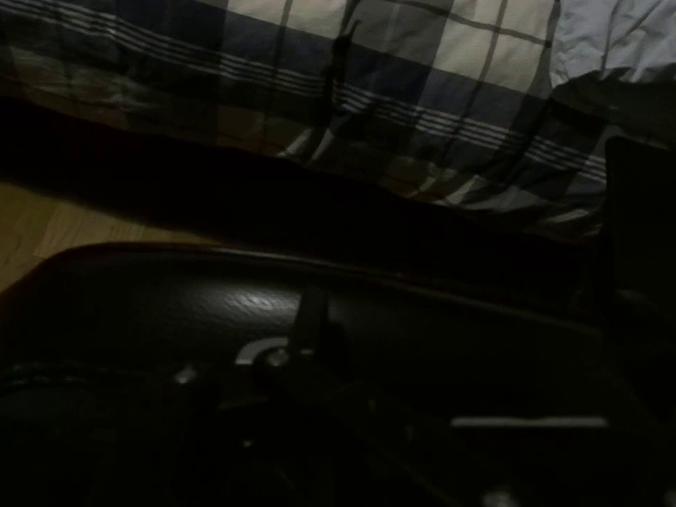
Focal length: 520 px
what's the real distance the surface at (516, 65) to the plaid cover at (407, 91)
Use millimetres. That's roughly 162 millimetres.
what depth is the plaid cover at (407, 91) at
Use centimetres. Close to 76.3 centimetres.
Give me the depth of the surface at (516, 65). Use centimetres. Roughly 74.1 centimetres.
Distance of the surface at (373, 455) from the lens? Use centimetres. Looks like 8.1 centimetres.
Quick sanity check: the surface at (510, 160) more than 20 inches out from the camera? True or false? True.
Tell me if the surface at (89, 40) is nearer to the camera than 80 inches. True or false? True.
